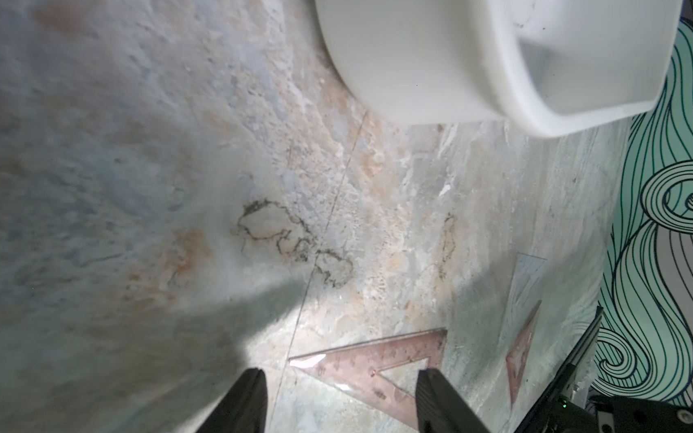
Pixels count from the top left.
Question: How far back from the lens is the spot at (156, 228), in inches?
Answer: approx. 3.0in

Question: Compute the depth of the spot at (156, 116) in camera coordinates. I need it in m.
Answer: approx. 0.074m

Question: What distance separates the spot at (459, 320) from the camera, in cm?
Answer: approx. 19.6cm

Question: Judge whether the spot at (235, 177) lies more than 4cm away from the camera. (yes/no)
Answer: yes

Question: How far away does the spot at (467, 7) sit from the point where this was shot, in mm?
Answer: approx. 53mm

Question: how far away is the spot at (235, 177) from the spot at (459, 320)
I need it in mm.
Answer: approx. 178mm

